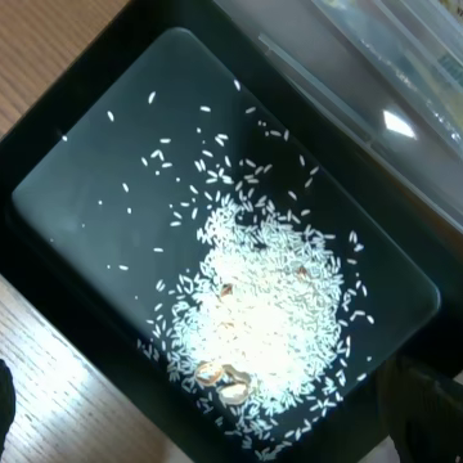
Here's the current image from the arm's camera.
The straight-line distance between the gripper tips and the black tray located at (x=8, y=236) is 212 mm.
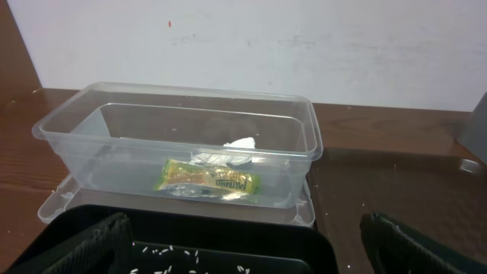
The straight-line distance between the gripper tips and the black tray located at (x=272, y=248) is 183 mm.
